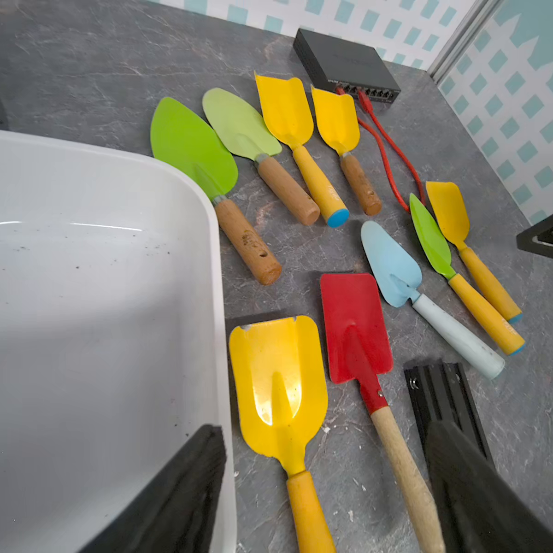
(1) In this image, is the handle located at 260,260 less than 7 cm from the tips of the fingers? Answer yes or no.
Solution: No.
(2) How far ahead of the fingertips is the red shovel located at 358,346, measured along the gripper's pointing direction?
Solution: 15.6 cm.
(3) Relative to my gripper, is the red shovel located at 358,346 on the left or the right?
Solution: Right.
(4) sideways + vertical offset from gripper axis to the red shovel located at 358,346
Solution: Right 3.4 cm, then down 9.7 cm.
